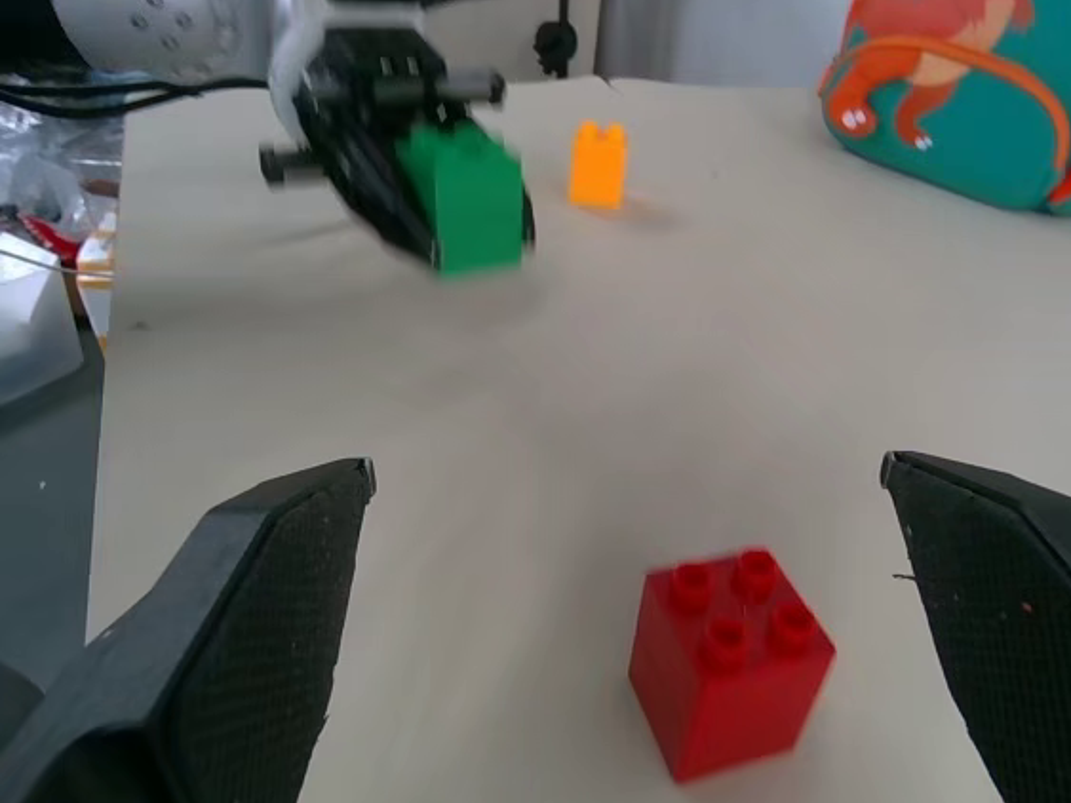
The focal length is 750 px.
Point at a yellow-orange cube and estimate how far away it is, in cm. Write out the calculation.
Position in the image: (600, 166)
Edge pixels: (594, 210), (599, 126)
Apparent span = sqrt((599 - 594)**2 + (210 - 126)**2) = 84 px
True span ~ 4.8 cm
Depth = focal length * true span / apparent span = 750 * 4.8 / 84 = 42.9 cm
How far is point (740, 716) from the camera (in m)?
0.156
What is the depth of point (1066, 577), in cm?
6.7
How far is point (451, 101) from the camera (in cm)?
29.2
